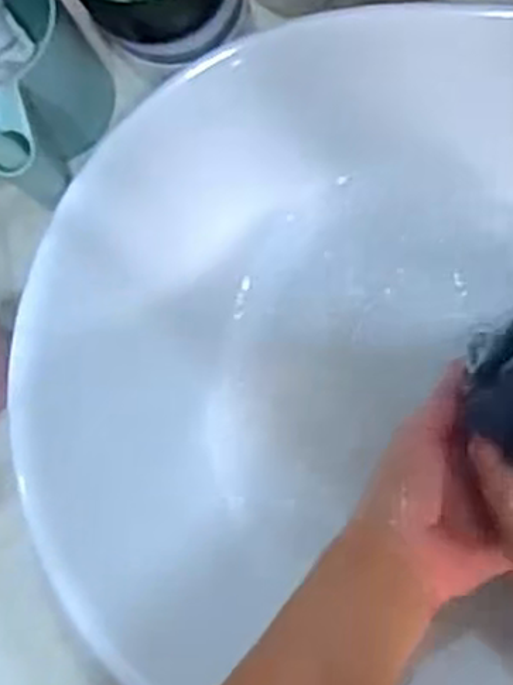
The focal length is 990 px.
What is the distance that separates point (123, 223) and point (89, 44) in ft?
0.362

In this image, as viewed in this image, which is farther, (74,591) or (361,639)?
(74,591)

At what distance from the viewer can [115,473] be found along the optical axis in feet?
1.709

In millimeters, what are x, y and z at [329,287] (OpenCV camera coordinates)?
(43, -31, 570)

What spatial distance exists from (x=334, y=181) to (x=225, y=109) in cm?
7.2

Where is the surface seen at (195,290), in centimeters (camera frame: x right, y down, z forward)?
(-3.1, -2.8, 54.9)

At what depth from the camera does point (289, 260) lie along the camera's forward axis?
564 millimetres

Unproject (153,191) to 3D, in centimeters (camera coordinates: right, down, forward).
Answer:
(-5.2, -7.8, 53.2)

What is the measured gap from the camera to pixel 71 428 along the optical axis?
513 mm

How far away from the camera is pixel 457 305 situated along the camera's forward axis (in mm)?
570

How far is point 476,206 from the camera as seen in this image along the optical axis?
1.850ft

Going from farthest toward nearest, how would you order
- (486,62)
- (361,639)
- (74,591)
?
(486,62), (74,591), (361,639)

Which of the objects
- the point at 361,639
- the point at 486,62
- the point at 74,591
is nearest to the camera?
the point at 361,639

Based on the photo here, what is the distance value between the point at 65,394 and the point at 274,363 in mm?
118

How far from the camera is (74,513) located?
1.651ft

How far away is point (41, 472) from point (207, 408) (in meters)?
0.097

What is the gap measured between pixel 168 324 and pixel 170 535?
4.41 inches

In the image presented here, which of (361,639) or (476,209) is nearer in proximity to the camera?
(361,639)

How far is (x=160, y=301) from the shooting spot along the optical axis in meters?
0.541

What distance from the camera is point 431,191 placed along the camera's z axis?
564 mm

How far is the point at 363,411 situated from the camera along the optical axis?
573mm

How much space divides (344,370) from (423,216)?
0.100 meters
